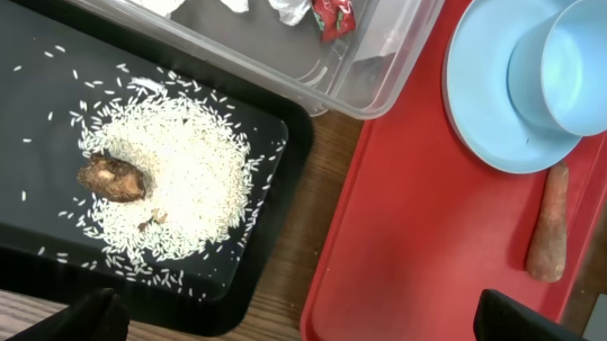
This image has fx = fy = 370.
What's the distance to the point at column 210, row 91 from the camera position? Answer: roughly 0.284 m
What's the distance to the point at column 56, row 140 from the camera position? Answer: roughly 0.259 m
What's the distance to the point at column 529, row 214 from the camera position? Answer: roughly 0.387 m
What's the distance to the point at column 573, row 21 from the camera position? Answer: roughly 0.342 m
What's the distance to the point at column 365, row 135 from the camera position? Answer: roughly 0.321 m
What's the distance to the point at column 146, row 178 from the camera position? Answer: roughly 0.277 m
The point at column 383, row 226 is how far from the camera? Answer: roughly 0.341 m
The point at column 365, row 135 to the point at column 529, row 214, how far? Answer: roughly 0.213 m
